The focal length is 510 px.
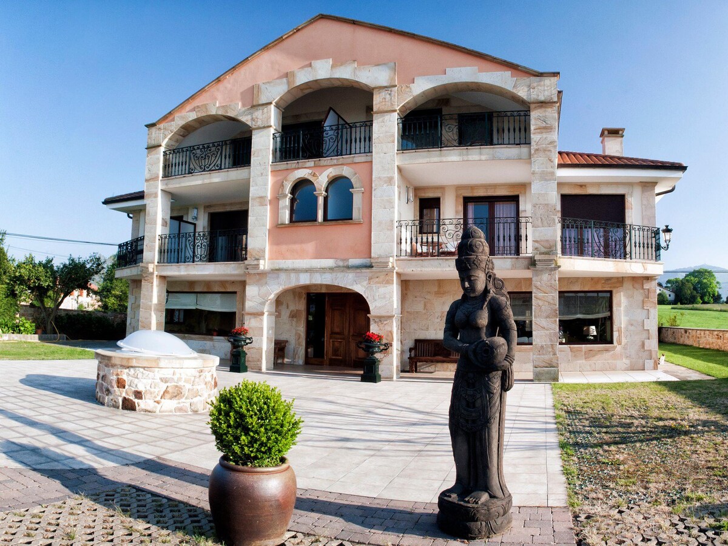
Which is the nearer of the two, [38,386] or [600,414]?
[600,414]

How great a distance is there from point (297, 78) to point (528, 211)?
24.9ft

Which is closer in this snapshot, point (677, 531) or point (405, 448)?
point (677, 531)

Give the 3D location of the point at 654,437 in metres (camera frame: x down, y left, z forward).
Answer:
(2.06, -3.64, 6.36)

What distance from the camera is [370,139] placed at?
48.4 ft

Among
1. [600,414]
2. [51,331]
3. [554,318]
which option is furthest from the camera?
[51,331]

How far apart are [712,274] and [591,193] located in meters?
49.3

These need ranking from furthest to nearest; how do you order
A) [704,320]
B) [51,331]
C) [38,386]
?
[704,320] → [51,331] → [38,386]

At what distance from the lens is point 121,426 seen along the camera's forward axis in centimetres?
712

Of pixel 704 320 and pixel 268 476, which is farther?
pixel 704 320

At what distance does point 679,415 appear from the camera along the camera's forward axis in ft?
24.6

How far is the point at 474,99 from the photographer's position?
48.3ft

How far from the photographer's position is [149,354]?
827 cm

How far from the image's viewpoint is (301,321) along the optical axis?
16516 millimetres

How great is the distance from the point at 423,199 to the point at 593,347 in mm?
6440

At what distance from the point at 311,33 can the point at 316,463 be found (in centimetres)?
1262

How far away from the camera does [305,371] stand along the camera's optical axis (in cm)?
1424

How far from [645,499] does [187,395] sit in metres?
6.55

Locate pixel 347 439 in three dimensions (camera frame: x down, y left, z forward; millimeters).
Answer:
(2222, 223, 6777)

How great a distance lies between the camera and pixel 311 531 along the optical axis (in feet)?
12.8

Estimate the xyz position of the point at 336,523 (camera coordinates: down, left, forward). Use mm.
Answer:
(1981, 218, 4012)

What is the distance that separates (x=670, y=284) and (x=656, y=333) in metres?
47.7

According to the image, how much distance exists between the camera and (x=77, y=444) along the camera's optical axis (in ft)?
19.9
